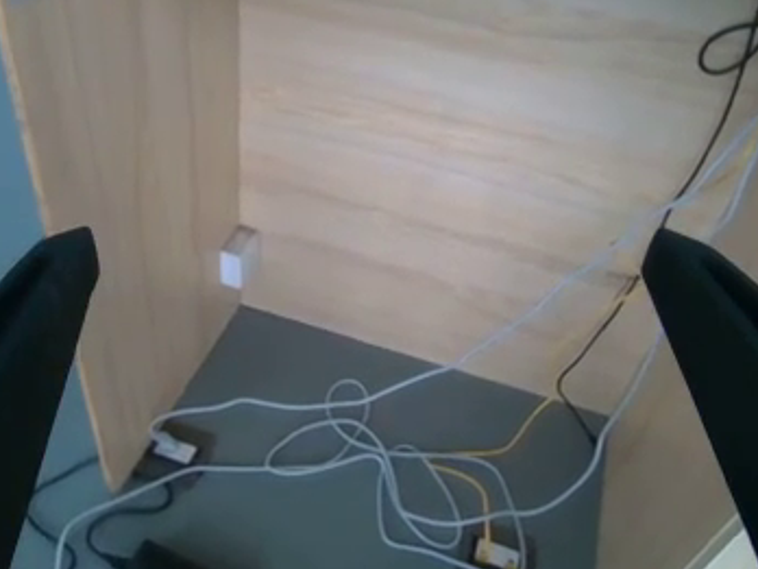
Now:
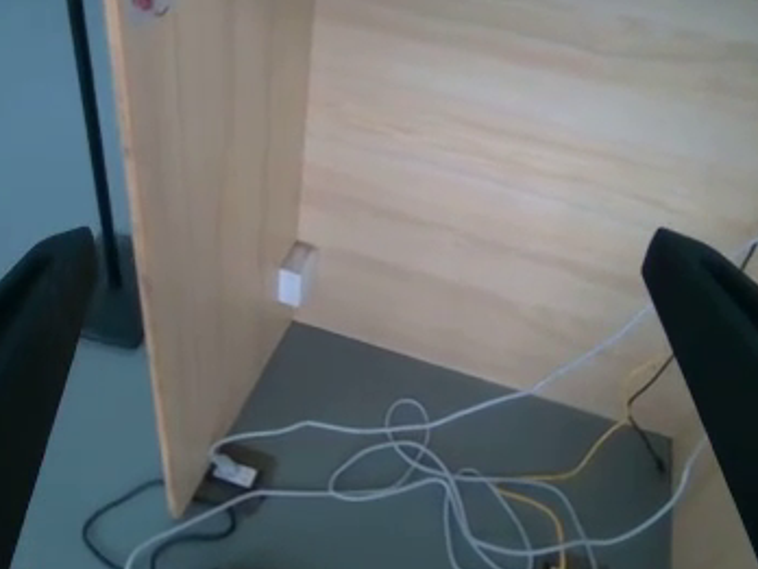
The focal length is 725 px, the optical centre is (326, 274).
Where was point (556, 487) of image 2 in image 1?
[489, 462]
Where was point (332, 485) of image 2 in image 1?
[268, 460]
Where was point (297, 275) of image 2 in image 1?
[237, 258]
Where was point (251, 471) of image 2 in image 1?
[191, 448]
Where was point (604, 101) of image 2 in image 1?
[514, 81]
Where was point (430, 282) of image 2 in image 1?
[366, 263]
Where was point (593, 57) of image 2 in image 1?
[501, 38]
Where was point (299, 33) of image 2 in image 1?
[221, 18]
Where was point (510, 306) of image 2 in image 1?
[444, 285]
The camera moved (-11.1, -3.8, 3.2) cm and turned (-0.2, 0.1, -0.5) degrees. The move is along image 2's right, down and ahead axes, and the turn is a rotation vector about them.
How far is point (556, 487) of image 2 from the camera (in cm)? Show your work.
Same point in image 1: (489, 462)
Lens distortion: small
Corrected for the turn = (489, 462) rotated by (0.2, -0.1, 0.5) degrees = (486, 461)
Shift in x = 486 - 556 = -70 px
Pixels from centre = 486 - 326 = 160 px
Depth = (focal length × move right - pixels from centre × move ahead) / shift = (725 × (-11.1) - 160 × 3.2) / (-70) = (-8047.5 - 512) / (-70) = -8559.5 / (-70) = 122.3 cm
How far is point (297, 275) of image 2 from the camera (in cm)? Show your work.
Same point in image 1: (237, 258)
Lens distortion: small
Corrected for the turn = (237, 258) rotated by (0.2, -0.1, 0.5) degrees = (236, 255)
Shift in x = 236 - 297 = -61 px
Pixels from centre = 236 - 326 = -90 px
Depth = (focal length × move right - pixels from centre × move ahead) / shift = (725 × (-11.1) - (-90) × 3.2) / (-61) = (-8047.5 - (-288)) / (-61) = -7759.5 / (-61) = 127.2 cm
